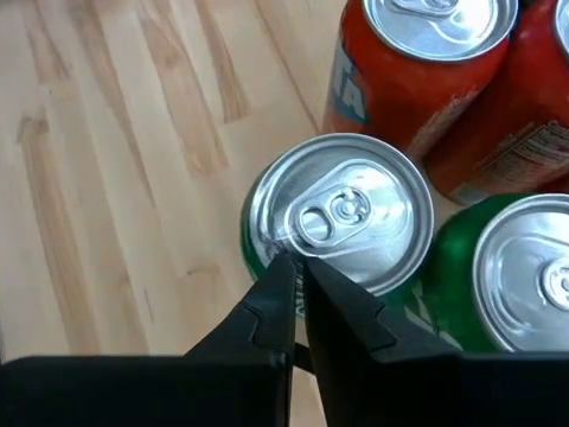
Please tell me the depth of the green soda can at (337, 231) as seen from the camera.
11.6 cm

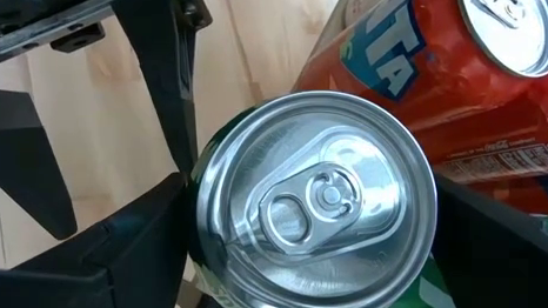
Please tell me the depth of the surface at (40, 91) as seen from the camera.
31.0 cm

